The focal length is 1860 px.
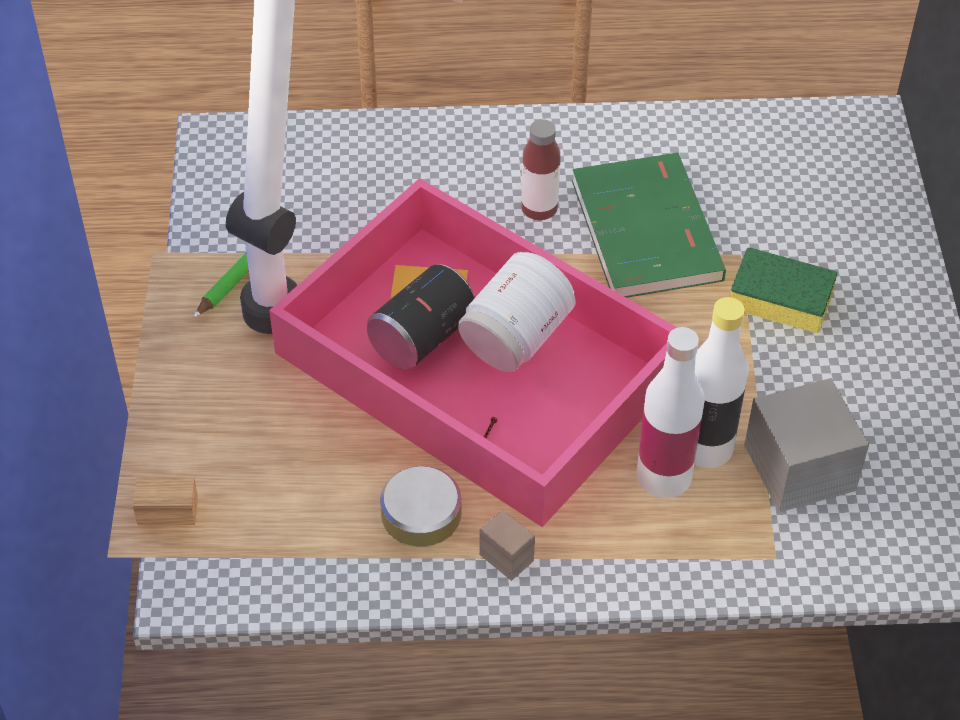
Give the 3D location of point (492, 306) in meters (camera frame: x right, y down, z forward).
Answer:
(0.013, -0.057, 1.974)

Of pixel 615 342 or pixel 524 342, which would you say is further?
pixel 615 342

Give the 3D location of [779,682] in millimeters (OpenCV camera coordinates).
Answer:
(438, 472, 2723)

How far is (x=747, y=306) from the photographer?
213.7 cm

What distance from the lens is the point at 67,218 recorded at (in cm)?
240.8

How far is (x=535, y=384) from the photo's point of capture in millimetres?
2079

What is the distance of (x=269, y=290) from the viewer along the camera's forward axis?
208.5 centimetres

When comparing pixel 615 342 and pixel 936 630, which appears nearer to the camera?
pixel 615 342

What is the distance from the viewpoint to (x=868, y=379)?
209.0 centimetres

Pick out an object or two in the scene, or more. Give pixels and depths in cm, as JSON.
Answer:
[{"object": "sponge", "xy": [783, 289], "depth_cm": 212.4}, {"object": "bottle", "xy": [721, 384], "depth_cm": 190.1}]

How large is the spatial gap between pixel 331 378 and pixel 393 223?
0.216m

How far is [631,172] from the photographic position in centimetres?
226.2

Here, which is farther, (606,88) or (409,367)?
(606,88)

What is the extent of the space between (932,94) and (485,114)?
0.550m

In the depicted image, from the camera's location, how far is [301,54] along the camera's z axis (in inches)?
140.47

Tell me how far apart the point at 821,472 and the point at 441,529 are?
40.0cm

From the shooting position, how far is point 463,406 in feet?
6.755

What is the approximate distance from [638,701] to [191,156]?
3.382ft
